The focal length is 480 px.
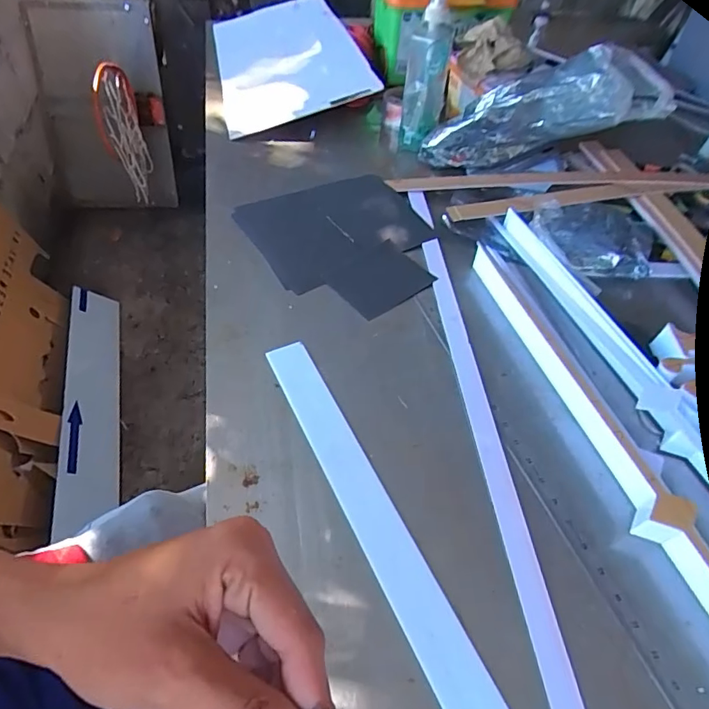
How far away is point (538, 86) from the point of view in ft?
2.658

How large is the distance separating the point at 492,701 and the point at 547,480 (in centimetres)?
22.6

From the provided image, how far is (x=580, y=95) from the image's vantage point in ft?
2.570

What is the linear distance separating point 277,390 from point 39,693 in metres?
0.360

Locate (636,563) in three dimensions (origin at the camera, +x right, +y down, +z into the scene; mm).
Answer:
(290, 214, 498)

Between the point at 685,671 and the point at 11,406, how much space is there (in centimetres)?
142.5

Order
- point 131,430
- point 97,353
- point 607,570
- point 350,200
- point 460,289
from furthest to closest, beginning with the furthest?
point 97,353, point 131,430, point 350,200, point 460,289, point 607,570

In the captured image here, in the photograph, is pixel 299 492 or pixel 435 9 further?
pixel 435 9

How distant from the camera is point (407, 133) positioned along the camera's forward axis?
97.6cm

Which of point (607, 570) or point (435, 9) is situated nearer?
point (607, 570)

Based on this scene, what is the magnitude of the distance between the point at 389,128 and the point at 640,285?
0.621 metres

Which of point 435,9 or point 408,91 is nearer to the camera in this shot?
point 435,9

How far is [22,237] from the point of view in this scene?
165.6 centimetres

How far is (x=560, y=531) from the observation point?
20.27 inches

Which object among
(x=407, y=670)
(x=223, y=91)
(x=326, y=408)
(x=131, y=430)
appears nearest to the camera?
(x=407, y=670)

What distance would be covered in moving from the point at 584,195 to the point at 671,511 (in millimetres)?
583

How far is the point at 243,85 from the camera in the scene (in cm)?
113.6

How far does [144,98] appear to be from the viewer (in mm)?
2045

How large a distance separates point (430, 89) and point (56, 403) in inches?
51.01

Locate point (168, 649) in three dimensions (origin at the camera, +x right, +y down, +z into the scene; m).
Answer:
(-0.063, 0.101, 0.165)

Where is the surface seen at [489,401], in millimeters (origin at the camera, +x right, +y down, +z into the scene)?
(171, 60, 615)

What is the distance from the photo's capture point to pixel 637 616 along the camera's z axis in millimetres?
466

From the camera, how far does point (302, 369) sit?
0.635 metres
